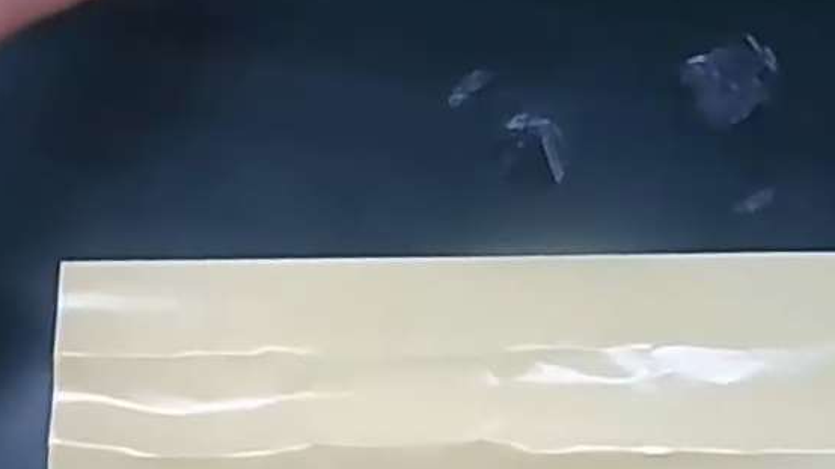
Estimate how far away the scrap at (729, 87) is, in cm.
31.2
